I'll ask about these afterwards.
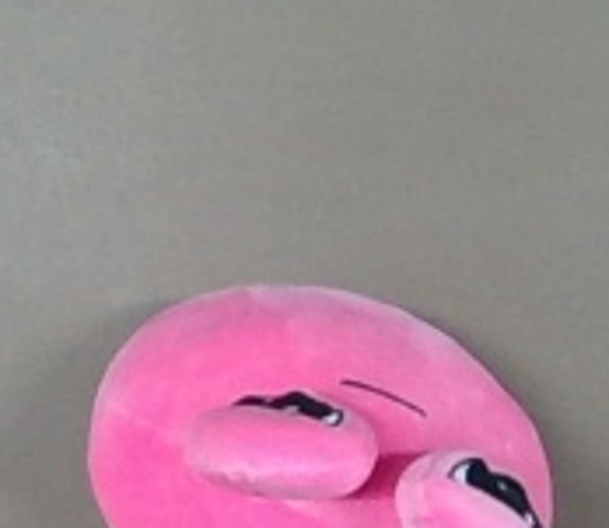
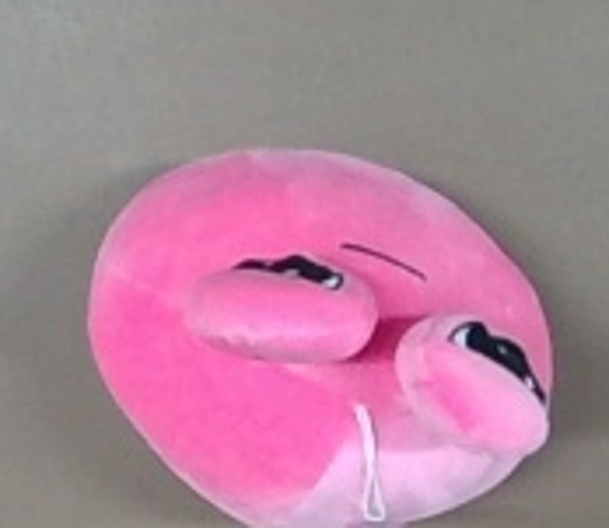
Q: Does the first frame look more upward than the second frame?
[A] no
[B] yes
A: B
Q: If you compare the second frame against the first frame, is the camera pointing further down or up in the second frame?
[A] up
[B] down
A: B
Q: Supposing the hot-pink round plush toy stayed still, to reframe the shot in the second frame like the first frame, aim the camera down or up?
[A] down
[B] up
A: B
